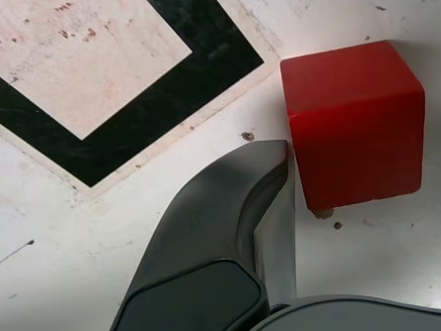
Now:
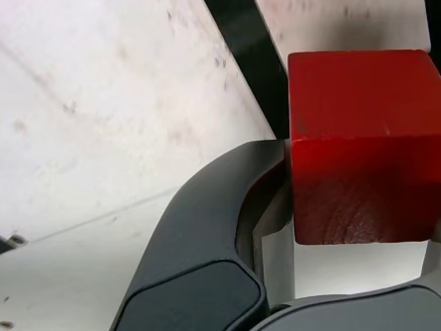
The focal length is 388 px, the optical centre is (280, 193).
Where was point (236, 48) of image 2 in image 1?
out of view
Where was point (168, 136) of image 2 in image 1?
out of view
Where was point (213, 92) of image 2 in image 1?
out of view
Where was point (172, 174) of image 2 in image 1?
[10, 240]
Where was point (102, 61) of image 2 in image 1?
out of view
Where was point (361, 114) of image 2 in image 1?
moved
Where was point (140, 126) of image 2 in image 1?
out of view
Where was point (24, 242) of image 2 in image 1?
out of view
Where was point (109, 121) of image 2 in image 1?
out of view
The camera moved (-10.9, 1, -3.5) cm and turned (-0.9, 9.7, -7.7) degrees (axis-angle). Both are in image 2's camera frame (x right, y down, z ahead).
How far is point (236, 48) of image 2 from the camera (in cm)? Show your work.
In image 1: out of view, so can't triangulate
Depth ~ 15.8 cm
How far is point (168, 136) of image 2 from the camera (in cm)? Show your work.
In image 1: out of view, so can't triangulate
Depth ~ 18.3 cm
